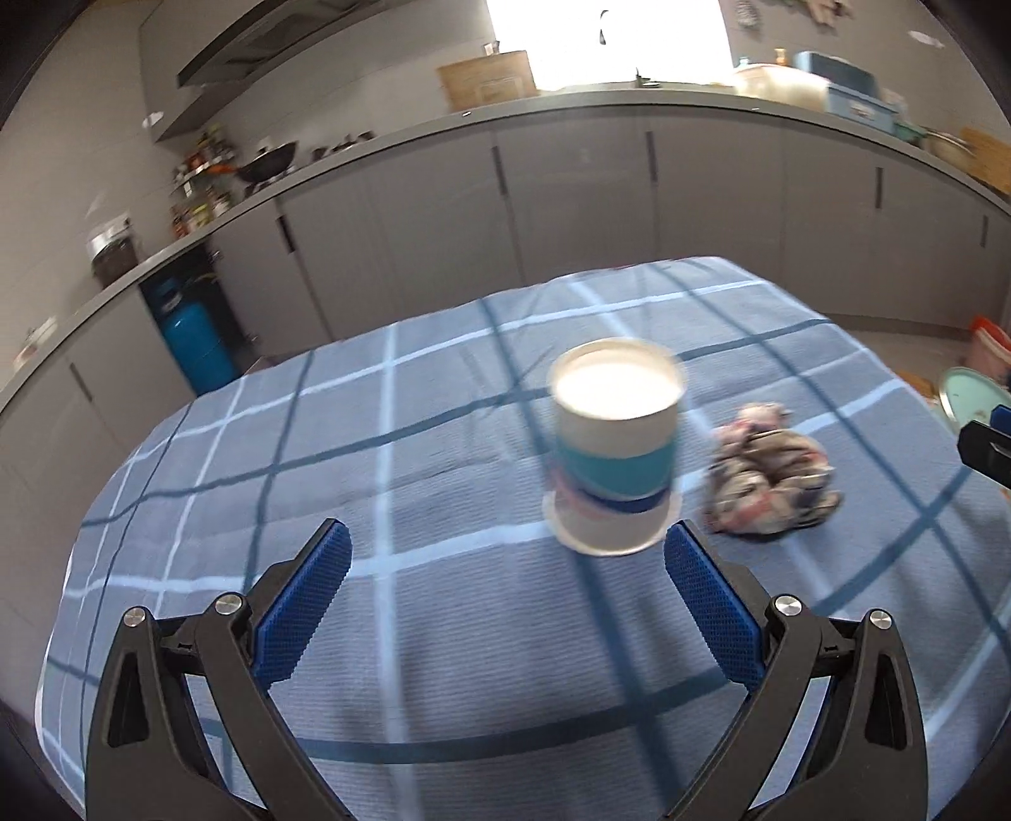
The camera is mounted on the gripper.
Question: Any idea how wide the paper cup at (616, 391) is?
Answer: 50 mm

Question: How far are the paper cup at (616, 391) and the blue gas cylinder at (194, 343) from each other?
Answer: 1755 mm

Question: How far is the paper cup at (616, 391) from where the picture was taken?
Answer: 141 mm

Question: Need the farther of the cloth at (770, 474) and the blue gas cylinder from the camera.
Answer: the blue gas cylinder

